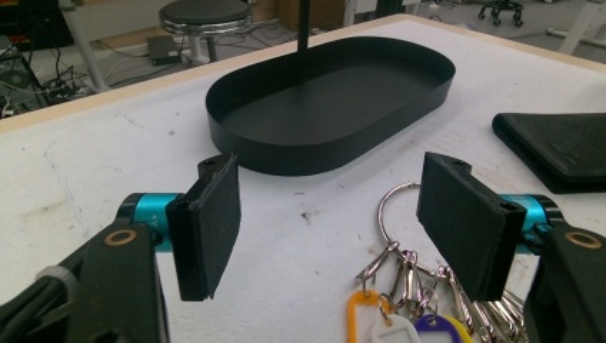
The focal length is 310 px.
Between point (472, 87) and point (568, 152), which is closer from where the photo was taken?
point (568, 152)

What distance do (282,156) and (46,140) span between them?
0.710ft

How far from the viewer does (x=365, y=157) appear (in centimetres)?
26.5

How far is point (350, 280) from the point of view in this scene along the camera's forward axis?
0.178 m

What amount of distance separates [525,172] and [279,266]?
0.721ft

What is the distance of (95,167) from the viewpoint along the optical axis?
0.247 metres

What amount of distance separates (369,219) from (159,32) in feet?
7.942

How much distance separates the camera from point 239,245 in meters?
0.195

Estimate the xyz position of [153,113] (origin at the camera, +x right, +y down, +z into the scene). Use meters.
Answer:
(-0.150, -0.058, 0.310)

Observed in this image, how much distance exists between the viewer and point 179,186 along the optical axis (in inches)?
9.17

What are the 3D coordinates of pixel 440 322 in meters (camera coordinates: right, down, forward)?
(0.066, 0.073, 0.149)

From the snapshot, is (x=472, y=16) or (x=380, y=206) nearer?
(x=380, y=206)

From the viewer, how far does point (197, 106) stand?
0.322m

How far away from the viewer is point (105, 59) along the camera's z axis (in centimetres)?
199.9

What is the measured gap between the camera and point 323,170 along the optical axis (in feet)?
0.811

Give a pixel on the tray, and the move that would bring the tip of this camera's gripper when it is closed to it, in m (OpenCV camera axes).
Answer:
(300,153), offset (-0.011, -0.021, 0.116)

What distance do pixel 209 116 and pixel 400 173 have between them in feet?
0.531

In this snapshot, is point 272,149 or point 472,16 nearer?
point 272,149
